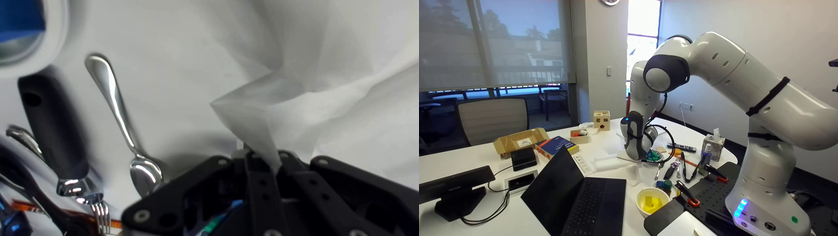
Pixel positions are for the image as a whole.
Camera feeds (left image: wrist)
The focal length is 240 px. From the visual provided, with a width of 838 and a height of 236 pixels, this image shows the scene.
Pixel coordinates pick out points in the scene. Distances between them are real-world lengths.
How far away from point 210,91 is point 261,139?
0.062 m

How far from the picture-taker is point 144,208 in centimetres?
8.9

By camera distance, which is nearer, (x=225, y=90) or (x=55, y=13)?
(x=55, y=13)

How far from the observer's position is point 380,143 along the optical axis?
200 mm

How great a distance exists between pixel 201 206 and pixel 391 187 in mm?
81

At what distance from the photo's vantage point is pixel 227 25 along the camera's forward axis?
15.4 centimetres

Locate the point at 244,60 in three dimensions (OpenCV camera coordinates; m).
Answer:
(0.023, -0.040, 0.169)

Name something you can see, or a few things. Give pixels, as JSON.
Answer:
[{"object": "tissue", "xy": [294, 118]}]

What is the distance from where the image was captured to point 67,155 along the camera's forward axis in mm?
217

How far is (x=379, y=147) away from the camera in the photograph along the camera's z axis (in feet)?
0.664

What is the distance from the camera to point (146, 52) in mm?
170

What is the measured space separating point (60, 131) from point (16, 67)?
2.29 inches

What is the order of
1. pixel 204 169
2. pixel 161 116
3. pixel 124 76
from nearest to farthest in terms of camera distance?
pixel 204 169 < pixel 124 76 < pixel 161 116

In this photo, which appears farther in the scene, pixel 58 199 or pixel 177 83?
pixel 58 199

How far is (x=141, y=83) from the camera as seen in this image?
0.187 metres

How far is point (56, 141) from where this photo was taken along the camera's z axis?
205 millimetres

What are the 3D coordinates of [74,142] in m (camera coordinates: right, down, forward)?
(-0.124, 0.022, 0.217)
